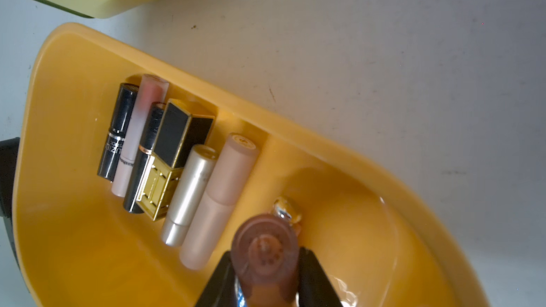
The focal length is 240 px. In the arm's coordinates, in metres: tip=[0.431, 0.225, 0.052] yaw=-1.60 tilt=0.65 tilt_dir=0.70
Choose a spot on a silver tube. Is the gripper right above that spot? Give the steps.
Silver tube: pixel (201, 160)
Where the gripper would land: (264, 263)
Error right in the image ≈ -0.056 m
Error up in the image ≈ 0.033 m
Image right, in the arm's axes = (cos(yaw), sin(yaw)) = (cos(-1.60), sin(-1.60)) = (-0.029, -1.000)
Image up, in the arm's axes = (-sin(yaw), cos(yaw)) = (1.000, -0.029)
Move = error right × image right + error up × image up = -0.056 × (-0.029, -1.000) + 0.033 × (1.000, -0.029) = (0.035, 0.055) m
Goal = tip + move = (0.431, 0.225) + (0.035, 0.055) = (0.466, 0.280) m
Distance to move = √(0.035² + 0.055²) = 0.065 m
Lined up (within 0.02 m)? 0.065 ≥ 0.02, so no
